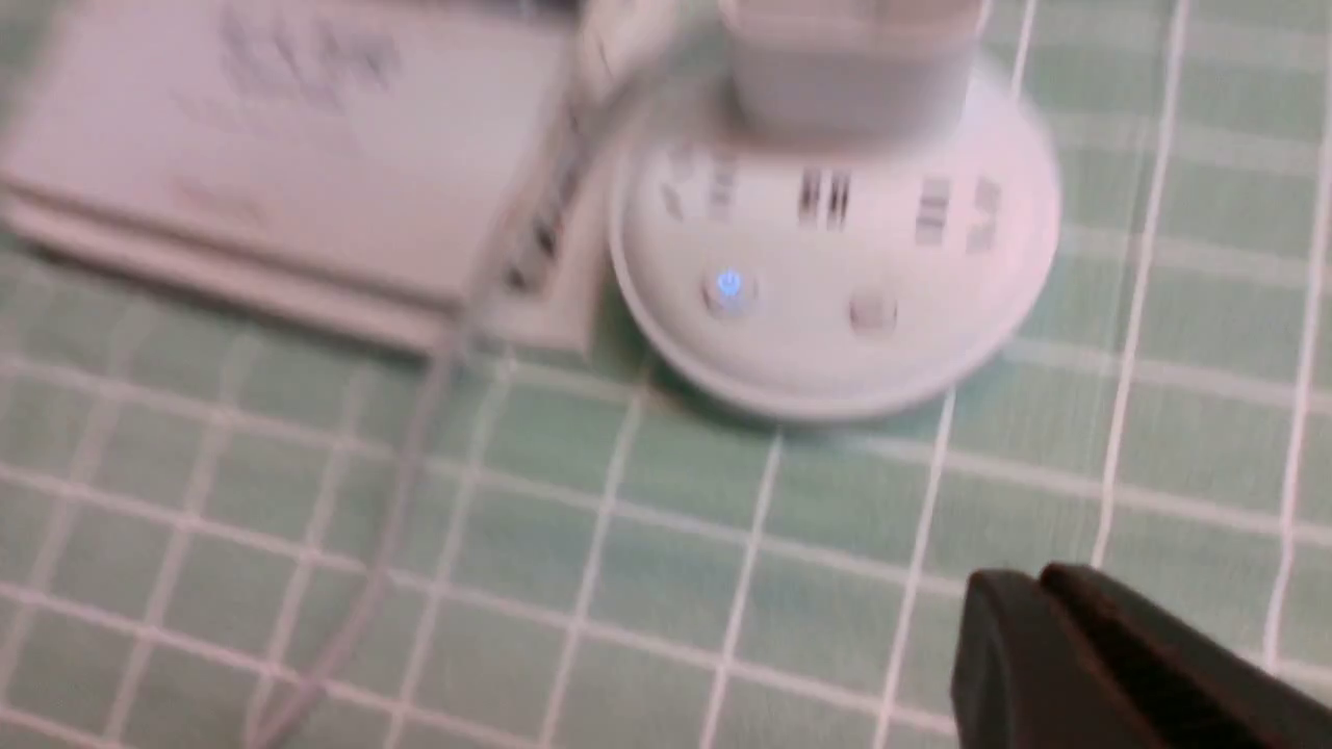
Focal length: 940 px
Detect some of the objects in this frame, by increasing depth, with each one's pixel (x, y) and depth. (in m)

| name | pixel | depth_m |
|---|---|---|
| white plastic container | [826, 69] | 0.258 |
| round white kitchen scale | [786, 281] | 0.281 |

